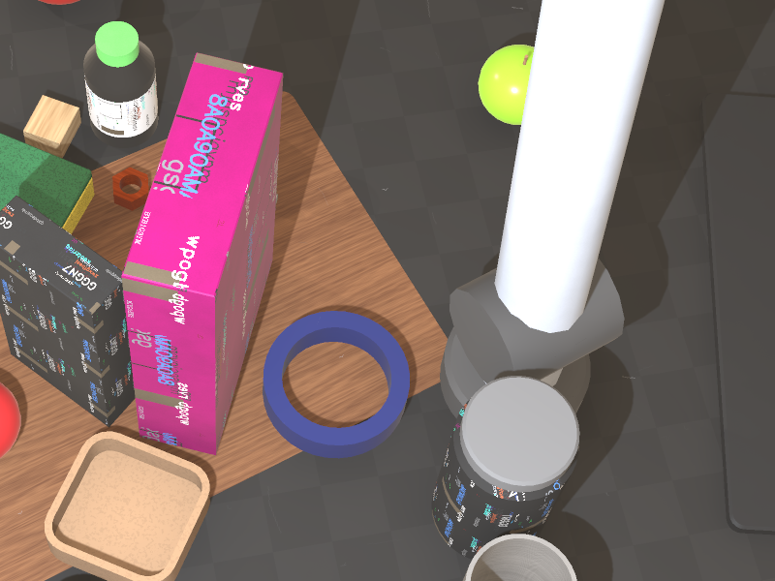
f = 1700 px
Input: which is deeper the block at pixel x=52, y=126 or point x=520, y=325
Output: block at pixel x=52, y=126
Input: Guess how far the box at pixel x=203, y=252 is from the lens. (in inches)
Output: 37.9
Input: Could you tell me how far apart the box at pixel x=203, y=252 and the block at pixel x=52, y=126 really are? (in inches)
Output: 13.2
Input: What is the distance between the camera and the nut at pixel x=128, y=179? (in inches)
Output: 49.3
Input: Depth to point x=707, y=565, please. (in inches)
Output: 45.9
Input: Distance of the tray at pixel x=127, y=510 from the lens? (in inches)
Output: 45.0
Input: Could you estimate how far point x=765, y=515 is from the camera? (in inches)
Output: 46.1
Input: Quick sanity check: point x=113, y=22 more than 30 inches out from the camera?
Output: yep
